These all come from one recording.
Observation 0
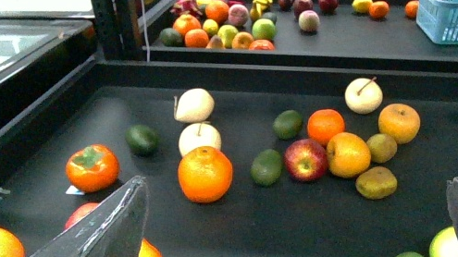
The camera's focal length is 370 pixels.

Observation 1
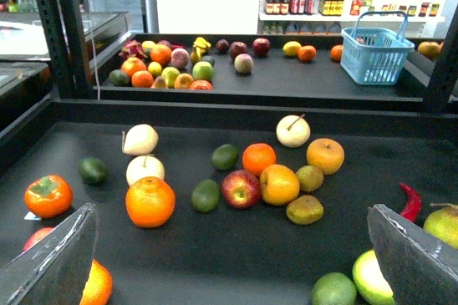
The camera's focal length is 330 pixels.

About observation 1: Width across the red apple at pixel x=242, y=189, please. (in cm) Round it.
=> About 8 cm, judging by the image.
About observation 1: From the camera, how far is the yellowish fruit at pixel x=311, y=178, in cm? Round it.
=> Somewhere near 75 cm.
